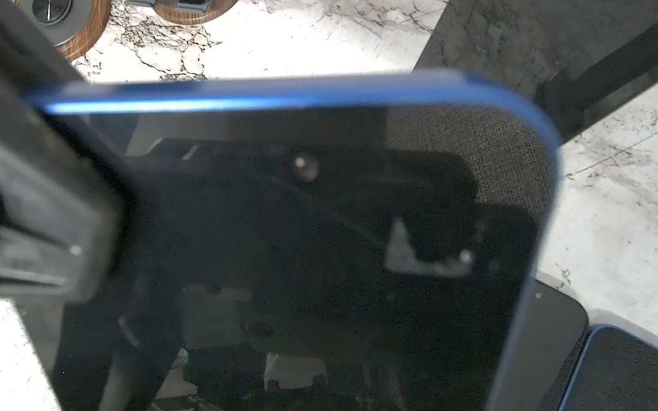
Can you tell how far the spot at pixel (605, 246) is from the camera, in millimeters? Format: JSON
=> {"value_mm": 278}
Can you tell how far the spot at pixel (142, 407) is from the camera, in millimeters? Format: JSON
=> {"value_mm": 68}
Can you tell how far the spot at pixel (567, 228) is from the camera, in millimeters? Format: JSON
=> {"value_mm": 280}
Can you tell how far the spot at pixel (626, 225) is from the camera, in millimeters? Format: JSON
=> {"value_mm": 280}
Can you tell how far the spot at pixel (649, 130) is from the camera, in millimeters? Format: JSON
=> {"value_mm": 291}
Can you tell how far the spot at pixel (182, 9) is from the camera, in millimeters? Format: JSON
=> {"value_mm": 289}
